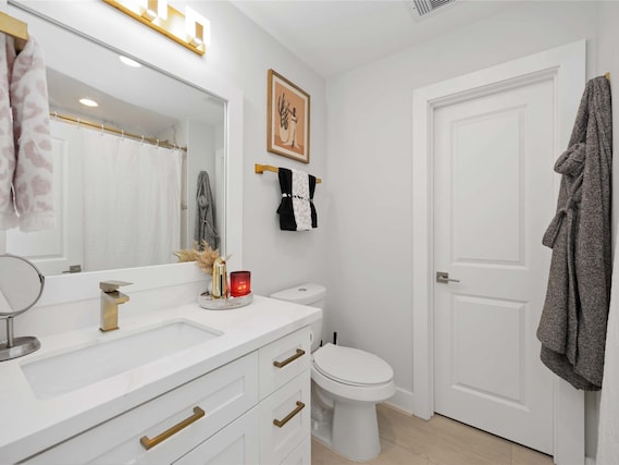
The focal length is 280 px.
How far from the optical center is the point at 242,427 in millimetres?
874

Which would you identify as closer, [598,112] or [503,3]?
[598,112]

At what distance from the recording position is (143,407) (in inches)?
25.3

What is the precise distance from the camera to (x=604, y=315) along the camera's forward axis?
113cm

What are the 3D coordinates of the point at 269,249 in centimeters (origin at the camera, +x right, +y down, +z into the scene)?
(-25, 11, 176)

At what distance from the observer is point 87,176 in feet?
3.36

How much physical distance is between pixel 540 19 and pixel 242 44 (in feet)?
5.18

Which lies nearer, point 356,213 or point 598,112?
point 598,112

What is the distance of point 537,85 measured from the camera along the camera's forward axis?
1528 millimetres

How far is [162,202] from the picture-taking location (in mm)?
1240

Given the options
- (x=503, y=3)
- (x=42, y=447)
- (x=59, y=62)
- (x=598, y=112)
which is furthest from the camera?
(x=503, y=3)

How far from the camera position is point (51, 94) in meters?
0.94

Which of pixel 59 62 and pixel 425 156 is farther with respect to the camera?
pixel 425 156

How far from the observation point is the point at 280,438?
102cm

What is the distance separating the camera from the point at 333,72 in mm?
2188

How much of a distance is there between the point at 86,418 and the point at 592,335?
5.54ft

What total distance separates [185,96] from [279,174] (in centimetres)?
64

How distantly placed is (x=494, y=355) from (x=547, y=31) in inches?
70.1

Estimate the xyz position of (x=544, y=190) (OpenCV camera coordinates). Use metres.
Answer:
(1.26, -0.23, 1.50)

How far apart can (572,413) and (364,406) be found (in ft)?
3.30

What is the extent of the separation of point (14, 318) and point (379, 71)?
227cm

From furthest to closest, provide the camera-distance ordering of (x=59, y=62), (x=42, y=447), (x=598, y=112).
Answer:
(x=598, y=112)
(x=59, y=62)
(x=42, y=447)

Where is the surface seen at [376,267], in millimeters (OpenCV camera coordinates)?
(486, 250, 2035)
